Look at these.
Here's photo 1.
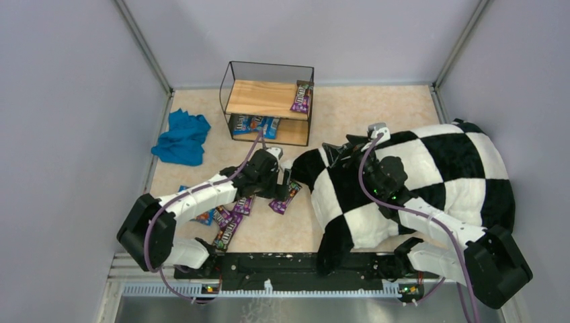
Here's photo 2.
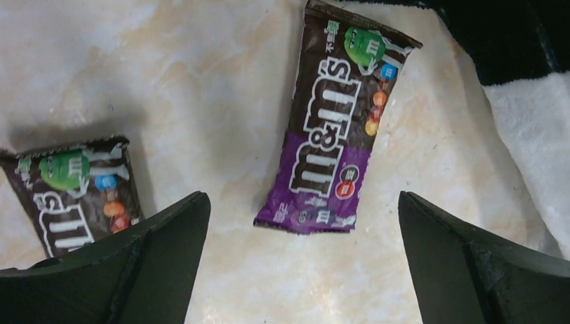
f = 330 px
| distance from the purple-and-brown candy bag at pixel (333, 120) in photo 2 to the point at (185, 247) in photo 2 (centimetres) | 9.3 |
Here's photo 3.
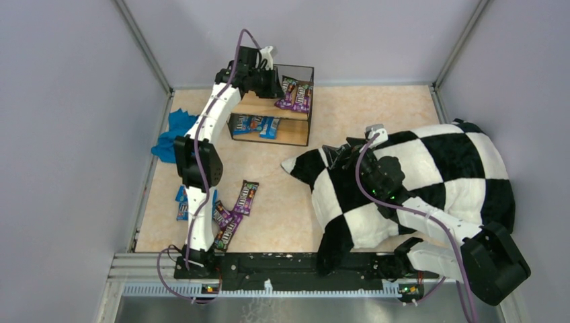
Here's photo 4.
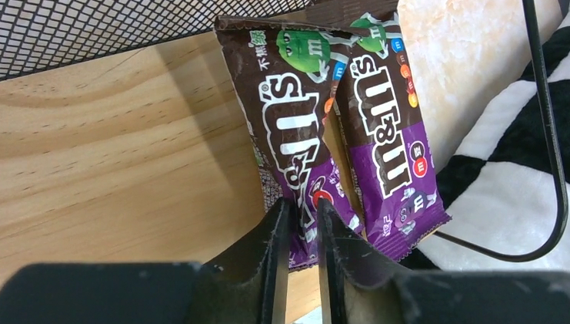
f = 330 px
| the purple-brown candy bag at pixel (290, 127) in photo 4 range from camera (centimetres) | 12.6 |
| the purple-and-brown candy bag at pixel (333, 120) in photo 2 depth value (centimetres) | 16.9 |
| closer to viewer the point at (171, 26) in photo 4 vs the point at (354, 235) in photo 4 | point at (354, 235) in photo 4 |
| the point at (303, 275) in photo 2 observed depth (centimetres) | 22.3 |
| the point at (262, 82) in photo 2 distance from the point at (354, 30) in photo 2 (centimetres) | 5.4 |
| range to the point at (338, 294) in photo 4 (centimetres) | 7.9 |
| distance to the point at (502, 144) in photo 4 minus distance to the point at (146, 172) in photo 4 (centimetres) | 22.0 |
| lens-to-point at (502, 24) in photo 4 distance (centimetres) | 46.5 |
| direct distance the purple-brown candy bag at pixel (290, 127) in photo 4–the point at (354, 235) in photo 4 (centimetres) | 4.8 |
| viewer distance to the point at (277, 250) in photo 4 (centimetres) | 9.8 |
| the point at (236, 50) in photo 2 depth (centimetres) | 17.0 |
